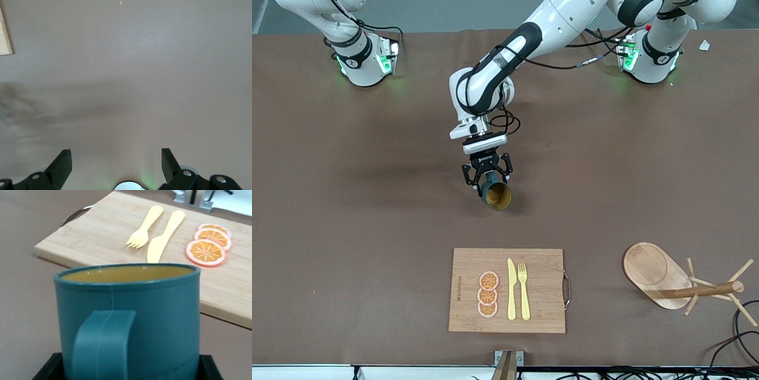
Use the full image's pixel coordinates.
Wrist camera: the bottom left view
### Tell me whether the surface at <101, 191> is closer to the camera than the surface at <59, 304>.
no

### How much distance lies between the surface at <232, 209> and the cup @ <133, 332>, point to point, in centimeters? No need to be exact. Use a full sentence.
As the crow flies, the surface at <232, 209> to the cup @ <133, 332> is 54 centimetres.

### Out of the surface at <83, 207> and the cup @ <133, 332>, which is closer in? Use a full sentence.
Between the cup @ <133, 332> and the surface at <83, 207>, the nearer to the camera turns out to be the cup @ <133, 332>.

